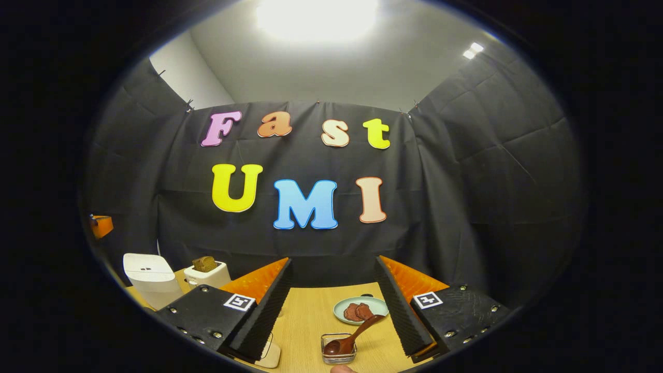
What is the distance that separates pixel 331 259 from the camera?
86.1 centimetres

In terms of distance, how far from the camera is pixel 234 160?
874mm

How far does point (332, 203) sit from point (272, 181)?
0.372 m

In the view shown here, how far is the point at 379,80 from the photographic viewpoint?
182.8 centimetres

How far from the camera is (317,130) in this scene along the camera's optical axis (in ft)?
3.360

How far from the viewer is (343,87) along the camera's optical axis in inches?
81.18

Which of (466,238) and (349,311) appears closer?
(349,311)

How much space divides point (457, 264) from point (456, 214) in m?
0.321

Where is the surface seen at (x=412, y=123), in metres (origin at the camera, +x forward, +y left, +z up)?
(1.179, -0.651, 0.606)

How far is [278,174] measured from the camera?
92.6 cm

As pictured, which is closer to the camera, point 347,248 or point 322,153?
point 347,248

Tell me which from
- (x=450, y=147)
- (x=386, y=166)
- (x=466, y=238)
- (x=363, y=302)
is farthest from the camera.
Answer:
(x=386, y=166)

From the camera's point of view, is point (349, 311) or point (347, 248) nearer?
point (349, 311)

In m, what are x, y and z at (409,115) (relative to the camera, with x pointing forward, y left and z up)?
(1.216, -0.666, 0.712)

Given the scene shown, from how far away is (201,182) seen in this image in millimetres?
798

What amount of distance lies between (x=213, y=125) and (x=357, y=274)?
57.69 inches

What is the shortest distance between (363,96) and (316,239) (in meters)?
2.402

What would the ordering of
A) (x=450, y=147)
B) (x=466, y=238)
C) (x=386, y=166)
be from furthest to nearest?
(x=386, y=166) > (x=450, y=147) > (x=466, y=238)

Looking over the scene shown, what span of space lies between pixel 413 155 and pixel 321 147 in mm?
639

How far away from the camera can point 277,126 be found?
96.8 centimetres

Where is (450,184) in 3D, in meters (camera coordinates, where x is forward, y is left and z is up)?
(0.807, -0.686, 0.025)

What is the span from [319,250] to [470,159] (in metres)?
1.015

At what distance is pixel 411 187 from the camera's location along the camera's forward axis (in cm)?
100.5
